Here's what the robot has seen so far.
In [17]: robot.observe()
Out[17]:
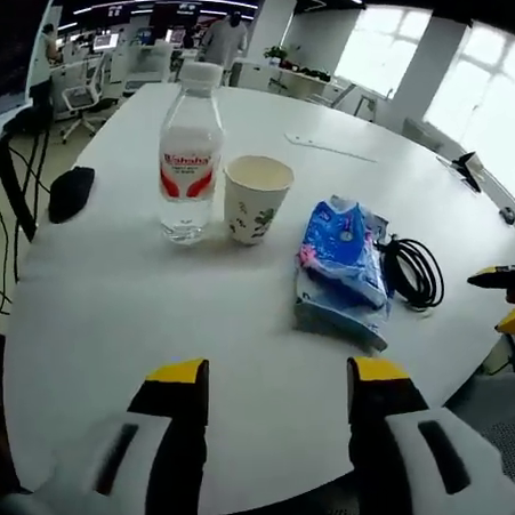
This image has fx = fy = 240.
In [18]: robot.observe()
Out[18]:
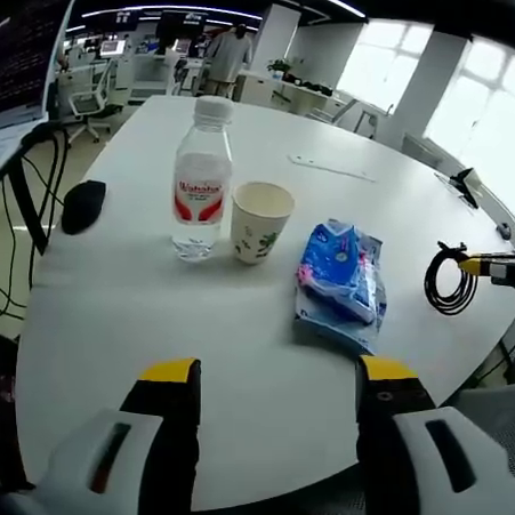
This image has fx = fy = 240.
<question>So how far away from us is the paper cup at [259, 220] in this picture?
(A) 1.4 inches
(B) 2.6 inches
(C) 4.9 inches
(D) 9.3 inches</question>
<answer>(D) 9.3 inches</answer>
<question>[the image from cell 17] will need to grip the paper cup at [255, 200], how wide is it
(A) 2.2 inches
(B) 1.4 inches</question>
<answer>(A) 2.2 inches</answer>
